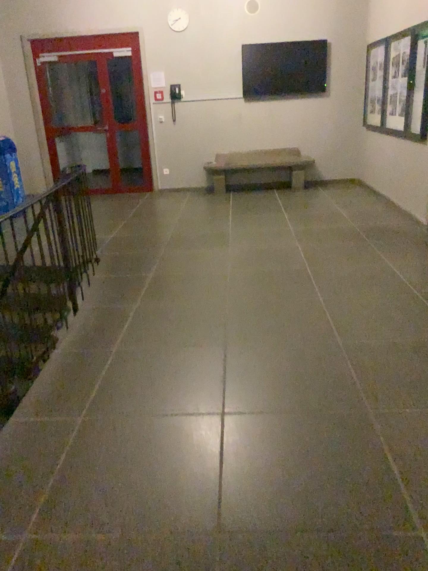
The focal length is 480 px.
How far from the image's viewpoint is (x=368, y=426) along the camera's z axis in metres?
2.11

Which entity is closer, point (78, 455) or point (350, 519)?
point (350, 519)

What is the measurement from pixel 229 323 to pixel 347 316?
787 millimetres

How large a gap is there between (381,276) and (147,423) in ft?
7.84

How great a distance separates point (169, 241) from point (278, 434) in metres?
3.15

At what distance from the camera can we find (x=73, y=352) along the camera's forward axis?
2904mm

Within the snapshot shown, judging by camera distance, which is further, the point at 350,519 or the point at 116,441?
the point at 116,441

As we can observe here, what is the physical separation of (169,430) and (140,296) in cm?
164

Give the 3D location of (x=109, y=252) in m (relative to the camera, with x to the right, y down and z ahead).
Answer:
(-1.03, -0.27, 4.73)

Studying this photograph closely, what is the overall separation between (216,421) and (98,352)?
3.33 ft

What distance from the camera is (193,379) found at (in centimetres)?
255

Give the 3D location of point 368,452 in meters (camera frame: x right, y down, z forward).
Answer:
(0.64, 0.71, 1.96)

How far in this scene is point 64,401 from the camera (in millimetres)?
2439

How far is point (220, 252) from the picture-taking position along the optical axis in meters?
4.57

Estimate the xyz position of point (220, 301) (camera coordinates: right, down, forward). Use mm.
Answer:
(56, 161, 3510)

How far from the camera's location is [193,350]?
2.85 meters

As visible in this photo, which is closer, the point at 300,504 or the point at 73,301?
the point at 300,504

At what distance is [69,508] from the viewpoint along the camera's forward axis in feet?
5.85

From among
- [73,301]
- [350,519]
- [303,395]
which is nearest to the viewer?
[350,519]

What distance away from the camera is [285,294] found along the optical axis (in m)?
3.57

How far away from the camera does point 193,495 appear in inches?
71.1

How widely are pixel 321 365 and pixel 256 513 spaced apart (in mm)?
1059

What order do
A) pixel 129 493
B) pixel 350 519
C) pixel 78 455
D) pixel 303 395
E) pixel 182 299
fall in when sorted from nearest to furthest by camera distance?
pixel 350 519
pixel 129 493
pixel 78 455
pixel 303 395
pixel 182 299
